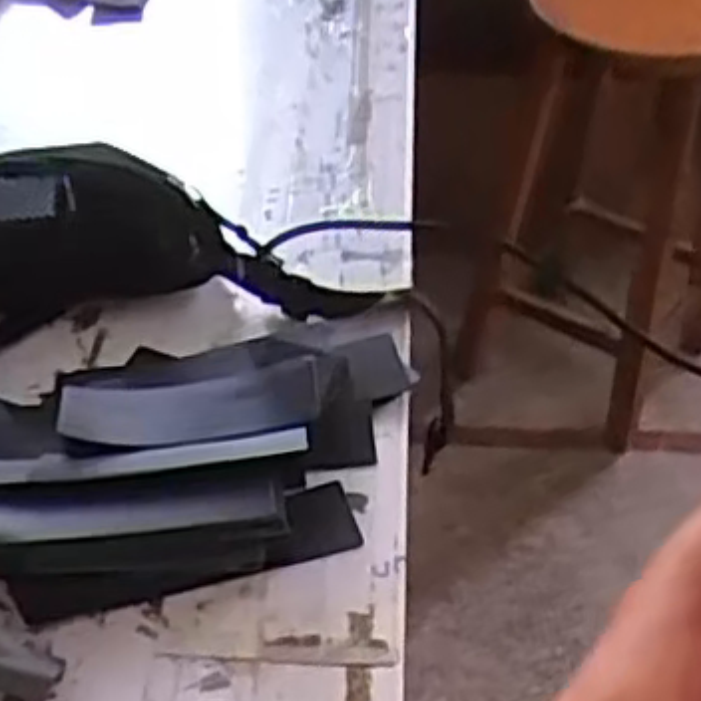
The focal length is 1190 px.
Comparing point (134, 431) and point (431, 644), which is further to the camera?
point (431, 644)

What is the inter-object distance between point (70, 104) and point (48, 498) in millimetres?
692

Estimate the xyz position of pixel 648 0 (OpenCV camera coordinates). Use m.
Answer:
(0.334, -0.392, 1.381)

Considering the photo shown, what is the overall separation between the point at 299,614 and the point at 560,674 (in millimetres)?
921

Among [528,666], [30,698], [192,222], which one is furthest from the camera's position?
[528,666]

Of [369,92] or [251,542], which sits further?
[369,92]

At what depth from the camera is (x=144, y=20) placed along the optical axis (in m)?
1.14

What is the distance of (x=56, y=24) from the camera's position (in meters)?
1.09

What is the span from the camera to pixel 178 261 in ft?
2.58

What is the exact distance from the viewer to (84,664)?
1.992 feet

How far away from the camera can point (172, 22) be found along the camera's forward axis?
1178mm

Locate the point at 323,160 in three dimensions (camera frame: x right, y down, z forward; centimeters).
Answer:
(-2.1, -14.8, 93.8)

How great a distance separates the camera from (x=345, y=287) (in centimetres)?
81.7

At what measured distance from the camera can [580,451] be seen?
5.773 feet

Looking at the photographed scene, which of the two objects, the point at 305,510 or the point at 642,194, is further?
the point at 642,194

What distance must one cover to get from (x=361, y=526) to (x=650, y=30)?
874mm

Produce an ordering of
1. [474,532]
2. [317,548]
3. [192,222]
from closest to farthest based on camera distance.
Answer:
[317,548]
[192,222]
[474,532]

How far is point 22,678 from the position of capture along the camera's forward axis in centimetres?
56.9

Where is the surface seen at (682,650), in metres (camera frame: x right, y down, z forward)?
(0.127, 0.115, 0.456)

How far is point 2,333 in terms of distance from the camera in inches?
30.69

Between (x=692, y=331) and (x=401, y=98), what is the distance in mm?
993

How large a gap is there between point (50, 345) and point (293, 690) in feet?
1.00

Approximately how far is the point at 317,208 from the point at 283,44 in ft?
0.71
